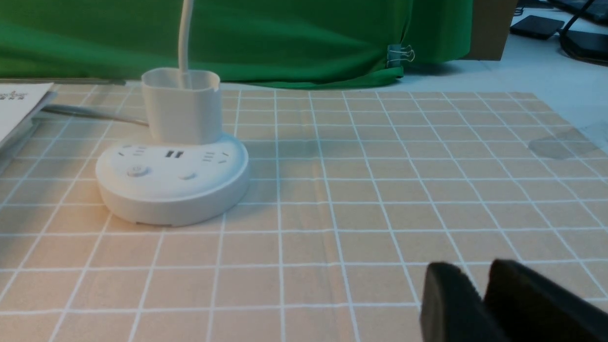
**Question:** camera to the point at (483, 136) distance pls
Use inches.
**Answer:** 21.3 inches

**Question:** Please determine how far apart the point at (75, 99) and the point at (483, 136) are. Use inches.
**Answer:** 20.2 inches

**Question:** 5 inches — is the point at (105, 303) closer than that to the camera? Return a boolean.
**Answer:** false

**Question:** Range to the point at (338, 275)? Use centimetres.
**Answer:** 34.0 centimetres

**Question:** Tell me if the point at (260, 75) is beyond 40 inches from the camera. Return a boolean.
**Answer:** false

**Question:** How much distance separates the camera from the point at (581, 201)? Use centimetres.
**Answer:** 43.4 centimetres

